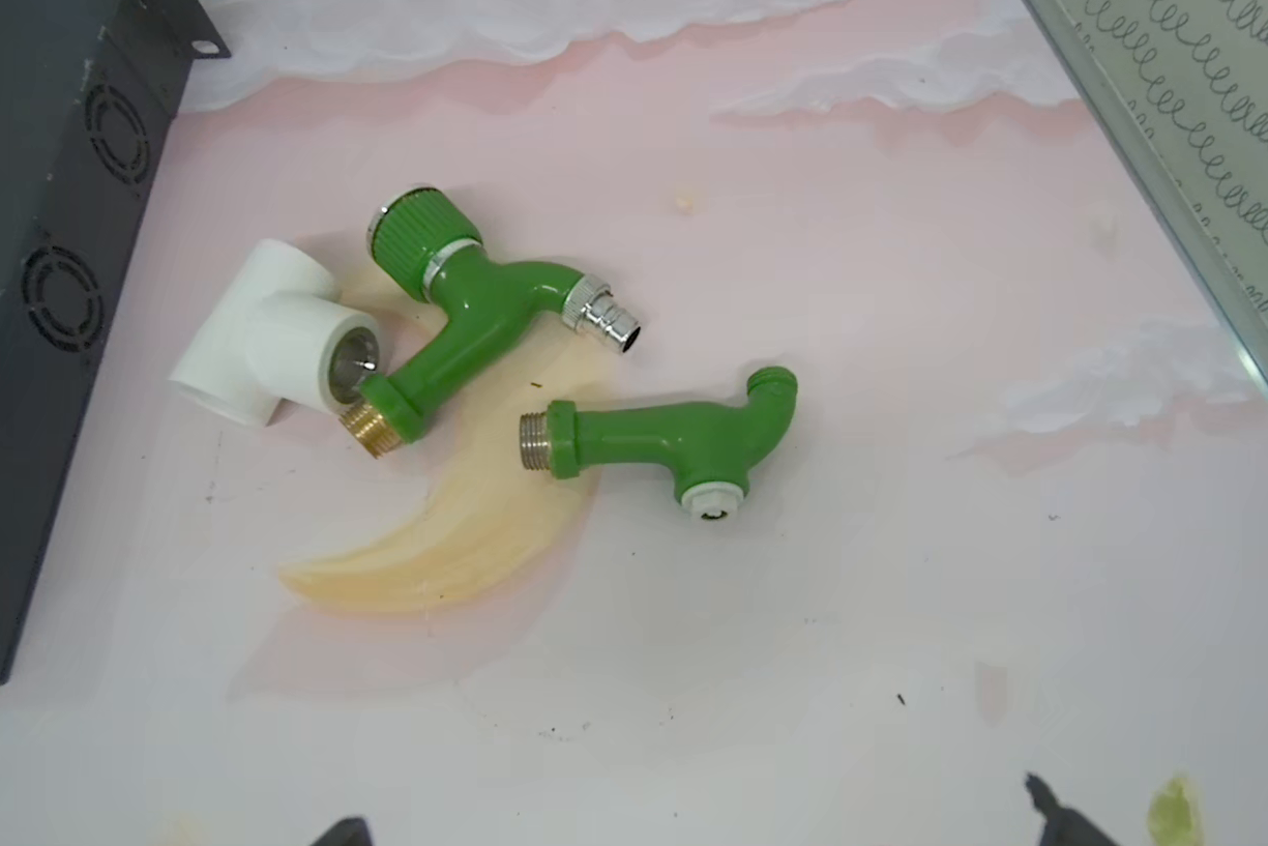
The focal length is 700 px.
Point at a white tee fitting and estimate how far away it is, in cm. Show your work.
Location: (277, 326)
Endpoints: (239, 422), (334, 278)
Size in the image = sqrt((334 - 239)^2 + (422 - 278)^2) = 173 px
Physical size ≈ 6.2 cm
Depth = focal length * physical size / size in the image = 700 * 6.2 / 173 = 25.1 cm
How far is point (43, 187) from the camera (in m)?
0.26
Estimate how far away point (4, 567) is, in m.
0.24
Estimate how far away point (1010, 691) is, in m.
0.24
